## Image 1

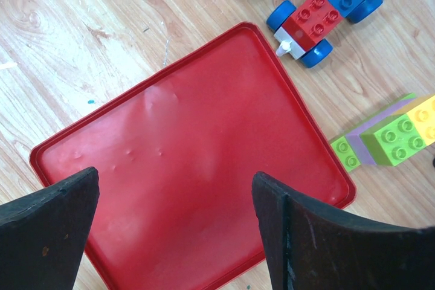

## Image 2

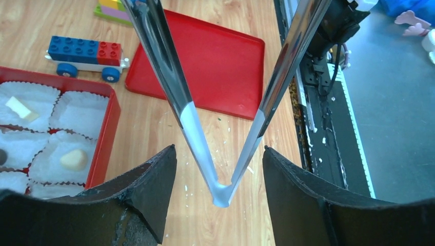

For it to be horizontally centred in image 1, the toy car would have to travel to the left.
